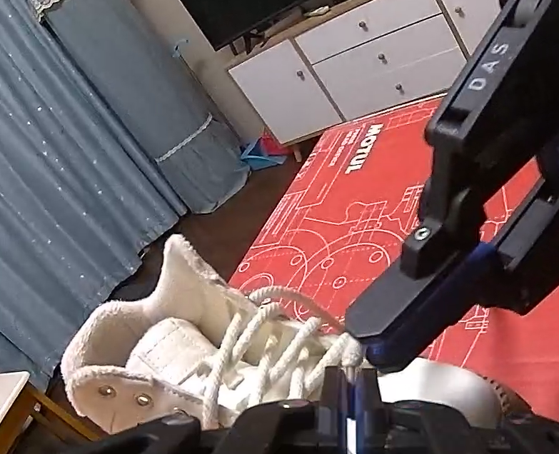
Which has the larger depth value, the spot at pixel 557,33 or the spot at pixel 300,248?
the spot at pixel 300,248
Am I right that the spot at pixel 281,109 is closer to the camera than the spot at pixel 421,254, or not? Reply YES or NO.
NO
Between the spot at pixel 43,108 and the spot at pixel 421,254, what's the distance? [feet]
around 8.8 ft
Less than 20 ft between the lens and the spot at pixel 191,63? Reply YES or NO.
YES
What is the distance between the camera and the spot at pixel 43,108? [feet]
around 8.1 ft
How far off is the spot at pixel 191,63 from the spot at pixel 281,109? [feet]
around 2.1 ft
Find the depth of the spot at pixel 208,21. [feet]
around 7.5 ft
